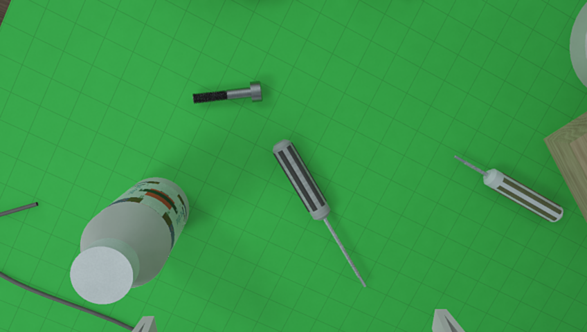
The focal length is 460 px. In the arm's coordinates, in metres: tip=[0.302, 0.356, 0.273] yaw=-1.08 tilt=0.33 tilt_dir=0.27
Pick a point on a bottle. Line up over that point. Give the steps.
Bottle: at (129, 241)
Going straight down, the gripper lands at: (271, 180)
Error right in the picture ≈ -0.079 m
Error up in the picture ≈ -0.008 m
Picture right, in the arm's axes = (cos(yaw), sin(yaw)) = (cos(-1.08), sin(-1.08)) = (0.471, -0.882)
Picture up, in the arm's axes = (-sin(yaw), cos(yaw)) = (0.882, 0.471)
Move = error right * picture right + error up * picture up = -0.079 * (0.471, -0.882) + (-0.008) * (0.882, 0.471) = (-0.044, 0.066) m
New position = tip + move = (0.302, 0.356) + (-0.044, 0.066) = (0.258, 0.422) m
Length of the move = sqrt((-0.044)^2 + 0.066^2) = 0.079 m
Lined up before moving (within 0.02 m)? 0.079 >= 0.02, so no
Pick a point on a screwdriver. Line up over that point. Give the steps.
Screwdriver: at (307, 189)
Going straight down, the gripper lands at: (271, 180)
Error right in the picture ≈ 0.026 m
Error up in the picture ≈ -0.005 m
Picture right, in the arm's axes = (cos(yaw), sin(yaw)) = (cos(-1.08), sin(-1.08)) = (0.471, -0.882)
Picture up, in the arm's axes = (-sin(yaw), cos(yaw)) = (0.882, 0.471)
Move = error right * picture right + error up * picture up = 0.026 * (0.471, -0.882) + (-0.005) * (0.882, 0.471) = (0.008, -0.025) m
New position = tip + move = (0.302, 0.356) + (0.008, -0.025) = (0.310, 0.331) m
Length of the move = sqrt(0.008^2 + (-0.025)^2) = 0.026 m
Lined up before moving (within 0.02 m)? 0.026 >= 0.02, so no
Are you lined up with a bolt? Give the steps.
Bolt: at (231, 94)
Going straight down, the gripper lands at: (271, 180)
Error right in the picture ≈ -0.028 m
Error up in the picture ≈ 0.067 m
Picture right, in the arm's axes = (cos(yaw), sin(yaw)) = (cos(-1.08), sin(-1.08)) = (0.471, -0.882)
Picture up, in the arm's axes = (-sin(yaw), cos(yaw)) = (0.882, 0.471)
Move = error right * picture right + error up * picture up = -0.028 * (0.471, -0.882) + 0.067 * (0.882, 0.471) = (0.046, 0.056) m
New position = tip + move = (0.302, 0.356) + (0.046, 0.056) = (0.348, 0.412) m
Length of the move = sqrt(0.046^2 + 0.056^2) = 0.072 m
Lined up (within 0.02 m)? 0.072 >= 0.02, so no
